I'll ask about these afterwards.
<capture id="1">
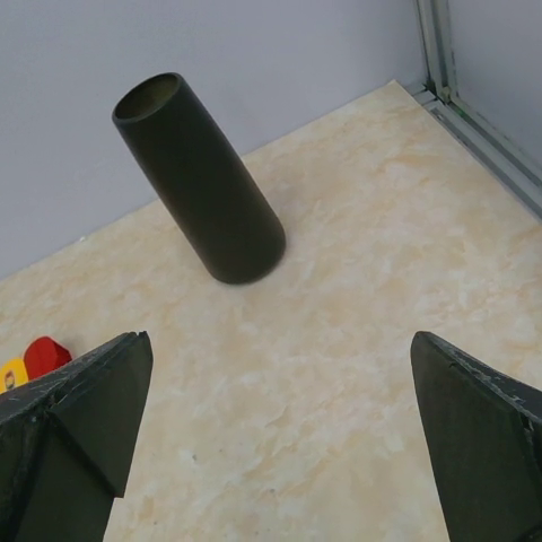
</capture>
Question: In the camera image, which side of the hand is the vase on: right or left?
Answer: left

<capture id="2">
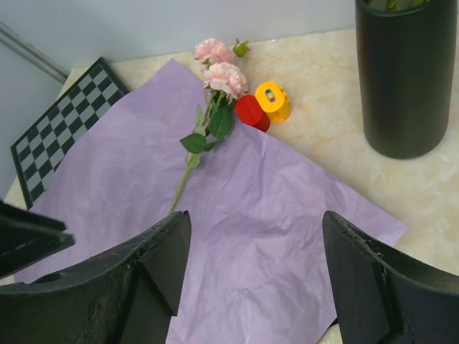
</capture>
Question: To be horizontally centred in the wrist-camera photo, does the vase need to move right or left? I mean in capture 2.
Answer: left

